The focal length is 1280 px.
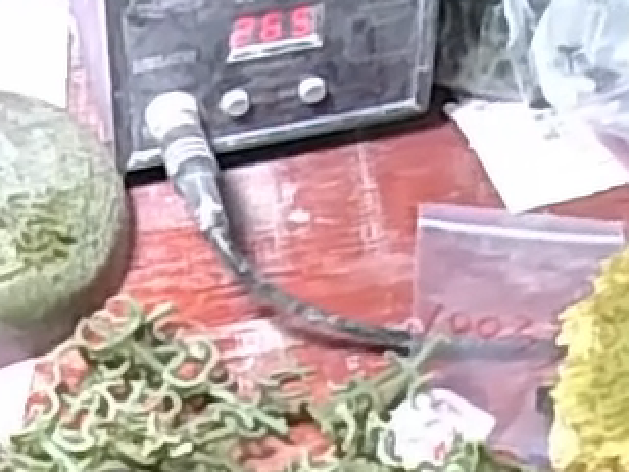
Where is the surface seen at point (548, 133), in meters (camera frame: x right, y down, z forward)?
(0.086, -0.038, 0.485)

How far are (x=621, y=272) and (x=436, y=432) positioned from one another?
2.96 inches

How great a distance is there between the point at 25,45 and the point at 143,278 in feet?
0.444

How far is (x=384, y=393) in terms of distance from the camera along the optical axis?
15.73 inches

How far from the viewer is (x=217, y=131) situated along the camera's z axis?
451 millimetres

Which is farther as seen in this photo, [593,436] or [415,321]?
[415,321]

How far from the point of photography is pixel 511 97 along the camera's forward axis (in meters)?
0.490

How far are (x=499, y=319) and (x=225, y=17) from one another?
13.4 centimetres

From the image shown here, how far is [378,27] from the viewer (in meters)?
0.443

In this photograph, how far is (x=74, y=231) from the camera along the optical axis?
16.05 inches

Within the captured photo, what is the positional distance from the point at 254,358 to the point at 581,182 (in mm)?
142

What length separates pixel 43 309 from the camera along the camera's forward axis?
39.9cm

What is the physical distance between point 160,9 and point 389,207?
112 mm

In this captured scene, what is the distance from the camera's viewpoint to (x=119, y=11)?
1.329 ft

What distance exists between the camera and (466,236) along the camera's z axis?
0.453 m

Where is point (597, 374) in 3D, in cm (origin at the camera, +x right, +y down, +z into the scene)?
(7.9, 3.9, 36.7)

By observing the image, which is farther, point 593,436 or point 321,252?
point 321,252

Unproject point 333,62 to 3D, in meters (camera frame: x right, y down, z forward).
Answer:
(0.006, -0.060, 0.448)

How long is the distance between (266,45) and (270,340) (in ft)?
0.327

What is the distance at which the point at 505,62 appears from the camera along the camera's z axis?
1.579 ft
